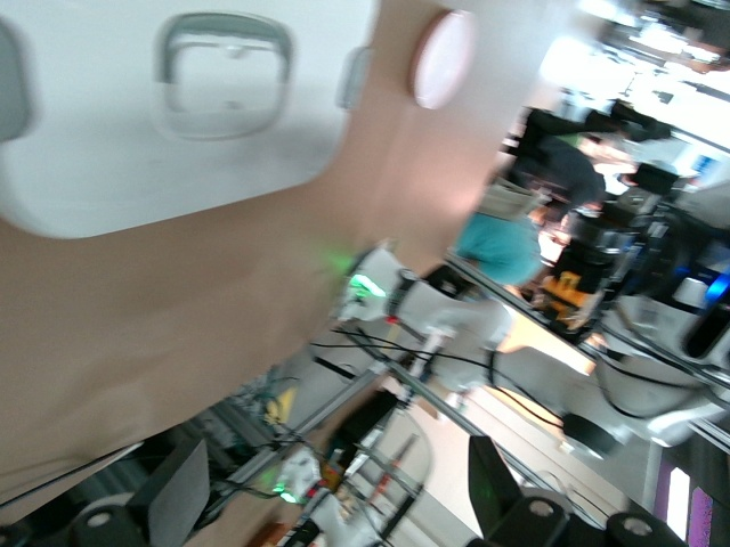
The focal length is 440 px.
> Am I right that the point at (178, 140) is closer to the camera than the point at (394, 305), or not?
yes
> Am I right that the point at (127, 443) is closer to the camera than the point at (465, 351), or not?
yes
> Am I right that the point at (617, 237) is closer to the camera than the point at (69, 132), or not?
no
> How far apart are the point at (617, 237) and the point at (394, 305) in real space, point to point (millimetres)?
766
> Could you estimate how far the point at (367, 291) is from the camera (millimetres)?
1106
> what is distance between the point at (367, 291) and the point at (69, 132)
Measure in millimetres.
858
